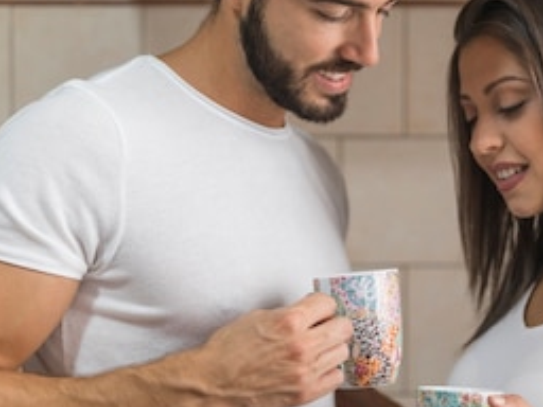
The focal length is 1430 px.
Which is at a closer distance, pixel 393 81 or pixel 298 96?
pixel 298 96

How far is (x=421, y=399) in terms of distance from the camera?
1.16 m

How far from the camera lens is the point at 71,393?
1.13 m

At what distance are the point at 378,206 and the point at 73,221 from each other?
0.93m

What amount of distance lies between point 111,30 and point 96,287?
89 centimetres

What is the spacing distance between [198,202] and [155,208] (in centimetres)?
4

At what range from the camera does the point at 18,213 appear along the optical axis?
3.70ft

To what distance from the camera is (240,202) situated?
125cm

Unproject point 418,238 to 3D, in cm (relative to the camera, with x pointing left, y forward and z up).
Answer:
(-21, 203, -5)

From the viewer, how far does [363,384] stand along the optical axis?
3.84 ft

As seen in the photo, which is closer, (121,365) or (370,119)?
(121,365)

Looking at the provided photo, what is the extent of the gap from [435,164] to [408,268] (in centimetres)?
15

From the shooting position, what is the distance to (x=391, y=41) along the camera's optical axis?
2.01 metres

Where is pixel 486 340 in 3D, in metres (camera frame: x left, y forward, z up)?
(-0.20, 1.33, -0.13)

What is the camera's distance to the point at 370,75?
6.64 ft

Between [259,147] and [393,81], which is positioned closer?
[259,147]

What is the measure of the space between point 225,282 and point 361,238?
0.83 m

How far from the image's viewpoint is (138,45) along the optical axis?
2040 millimetres

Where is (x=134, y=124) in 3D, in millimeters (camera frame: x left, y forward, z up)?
(113, 1200, 66)

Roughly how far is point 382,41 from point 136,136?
89cm

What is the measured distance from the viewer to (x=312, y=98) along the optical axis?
1225 mm
